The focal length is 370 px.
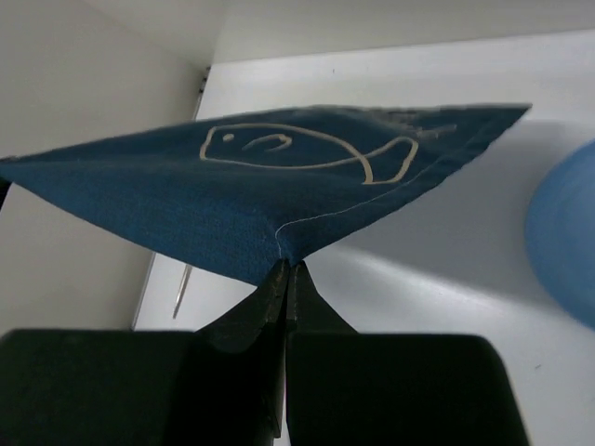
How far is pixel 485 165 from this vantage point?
0.411m

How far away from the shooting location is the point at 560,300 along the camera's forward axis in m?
0.342

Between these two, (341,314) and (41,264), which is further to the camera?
(41,264)

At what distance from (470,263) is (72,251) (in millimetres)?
779

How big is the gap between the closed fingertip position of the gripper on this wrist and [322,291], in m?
0.383

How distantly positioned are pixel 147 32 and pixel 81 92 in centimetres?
18.2

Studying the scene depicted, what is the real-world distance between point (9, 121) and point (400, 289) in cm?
73.2

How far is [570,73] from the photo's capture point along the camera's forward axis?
37.5cm

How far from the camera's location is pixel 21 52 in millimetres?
644

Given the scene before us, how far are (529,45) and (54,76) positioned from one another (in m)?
0.785

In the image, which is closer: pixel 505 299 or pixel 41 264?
pixel 505 299

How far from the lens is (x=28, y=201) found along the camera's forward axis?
2.295 feet

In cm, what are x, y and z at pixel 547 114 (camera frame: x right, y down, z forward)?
(25.5, -11.2, 38.1)

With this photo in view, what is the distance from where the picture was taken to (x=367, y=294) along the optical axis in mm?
478

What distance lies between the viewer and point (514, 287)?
0.375m

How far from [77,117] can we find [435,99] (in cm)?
68.1

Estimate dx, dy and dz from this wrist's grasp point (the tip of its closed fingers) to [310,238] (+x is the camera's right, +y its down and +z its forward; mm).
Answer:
(8, -11, 11)

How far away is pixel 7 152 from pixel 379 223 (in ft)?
2.230

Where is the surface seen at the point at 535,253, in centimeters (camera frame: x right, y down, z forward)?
(22.7, 3.2, 35.7)

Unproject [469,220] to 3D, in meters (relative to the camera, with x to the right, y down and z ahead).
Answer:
(0.187, 0.000, 0.413)

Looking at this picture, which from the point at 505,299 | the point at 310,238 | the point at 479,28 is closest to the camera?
the point at 310,238

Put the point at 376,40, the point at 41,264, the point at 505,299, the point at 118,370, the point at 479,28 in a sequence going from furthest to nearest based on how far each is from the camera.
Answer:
the point at 41,264, the point at 376,40, the point at 479,28, the point at 505,299, the point at 118,370

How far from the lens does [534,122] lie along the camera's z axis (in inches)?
15.27

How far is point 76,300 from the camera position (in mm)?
806

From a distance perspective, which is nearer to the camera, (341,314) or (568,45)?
(568,45)

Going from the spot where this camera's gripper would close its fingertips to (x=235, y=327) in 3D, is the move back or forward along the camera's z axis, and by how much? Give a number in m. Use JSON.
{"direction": "back", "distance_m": 0.070}

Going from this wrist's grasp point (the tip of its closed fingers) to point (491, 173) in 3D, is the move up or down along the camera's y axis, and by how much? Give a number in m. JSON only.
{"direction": "up", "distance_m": 0.072}
